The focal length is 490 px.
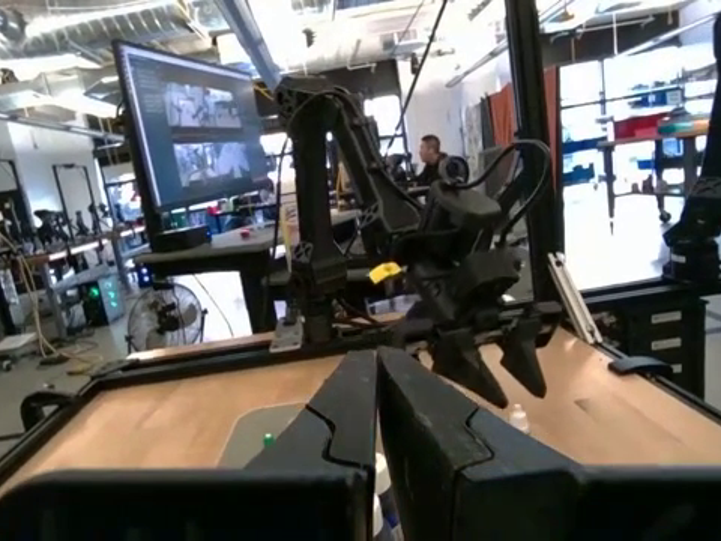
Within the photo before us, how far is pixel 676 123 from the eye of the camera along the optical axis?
3.835 metres

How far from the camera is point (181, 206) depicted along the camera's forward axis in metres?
1.291

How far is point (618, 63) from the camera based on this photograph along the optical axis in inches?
186.07

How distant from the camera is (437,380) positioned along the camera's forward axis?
0.087 meters

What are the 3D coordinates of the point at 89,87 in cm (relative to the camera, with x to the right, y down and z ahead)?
(-273.8, -184.2, 470.8)

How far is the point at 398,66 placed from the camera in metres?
5.049

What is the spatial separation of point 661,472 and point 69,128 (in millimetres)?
5706

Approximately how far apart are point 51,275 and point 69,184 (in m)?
1.163

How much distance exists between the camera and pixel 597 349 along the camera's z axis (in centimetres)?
63.9

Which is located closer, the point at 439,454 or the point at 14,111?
the point at 439,454

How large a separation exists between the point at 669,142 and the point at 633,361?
4.285 m

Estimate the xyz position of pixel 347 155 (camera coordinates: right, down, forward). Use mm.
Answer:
(-17, -142, 606)

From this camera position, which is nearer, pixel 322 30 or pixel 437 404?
pixel 437 404

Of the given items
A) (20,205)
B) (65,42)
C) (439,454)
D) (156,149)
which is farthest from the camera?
(20,205)

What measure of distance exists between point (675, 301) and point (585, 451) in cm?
45.4

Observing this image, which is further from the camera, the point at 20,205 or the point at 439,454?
the point at 20,205

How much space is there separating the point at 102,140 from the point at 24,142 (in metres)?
0.728

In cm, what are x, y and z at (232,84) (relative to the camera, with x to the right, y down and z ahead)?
(-42.1, -60.5, 156.3)

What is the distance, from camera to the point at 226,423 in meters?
0.580

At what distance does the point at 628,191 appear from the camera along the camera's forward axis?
426.9 cm

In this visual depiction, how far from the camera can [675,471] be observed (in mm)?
37

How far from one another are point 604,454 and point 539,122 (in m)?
0.470

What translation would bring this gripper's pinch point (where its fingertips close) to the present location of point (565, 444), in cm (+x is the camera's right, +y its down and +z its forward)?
(18.1, 13.6, 33.7)

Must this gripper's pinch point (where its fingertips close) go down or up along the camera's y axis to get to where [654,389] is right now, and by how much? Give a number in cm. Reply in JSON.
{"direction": "down", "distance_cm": 10.3}

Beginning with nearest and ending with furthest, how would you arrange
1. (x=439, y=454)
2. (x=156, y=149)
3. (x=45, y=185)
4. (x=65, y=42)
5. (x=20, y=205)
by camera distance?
(x=439, y=454) < (x=156, y=149) < (x=65, y=42) < (x=20, y=205) < (x=45, y=185)

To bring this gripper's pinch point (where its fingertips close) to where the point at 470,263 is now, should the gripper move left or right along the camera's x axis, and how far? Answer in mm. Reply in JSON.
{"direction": "right", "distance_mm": 102}

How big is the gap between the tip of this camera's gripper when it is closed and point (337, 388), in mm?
28
